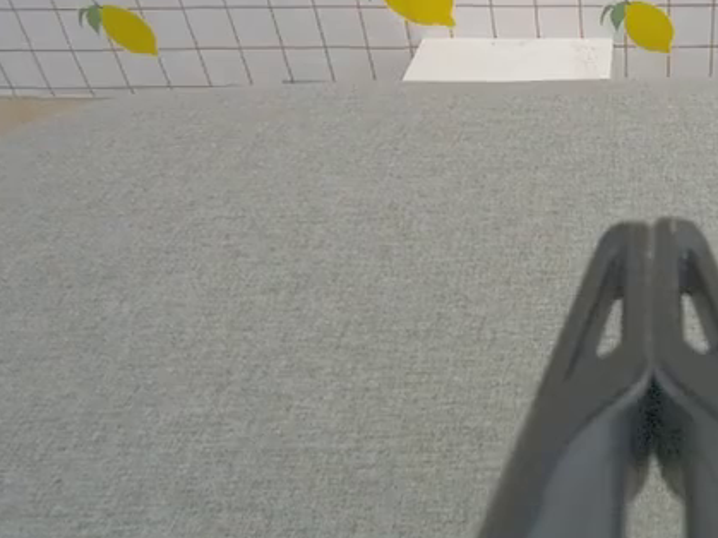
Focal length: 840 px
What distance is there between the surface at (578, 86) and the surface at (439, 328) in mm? 189
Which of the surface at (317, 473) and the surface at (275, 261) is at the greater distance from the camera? surface at (275, 261)
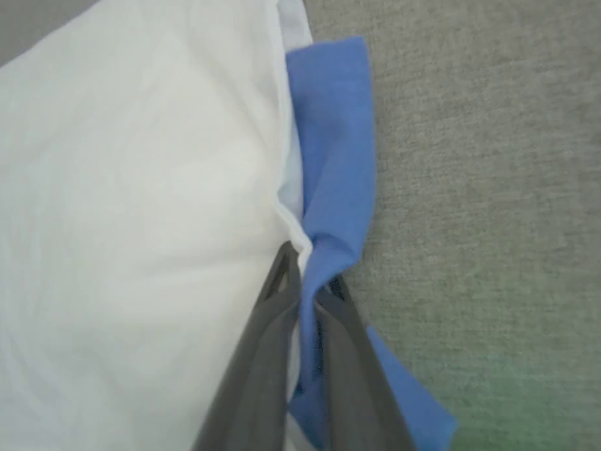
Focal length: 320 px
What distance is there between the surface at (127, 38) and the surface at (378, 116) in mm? 117
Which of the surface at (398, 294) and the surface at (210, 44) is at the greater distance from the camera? surface at (210, 44)
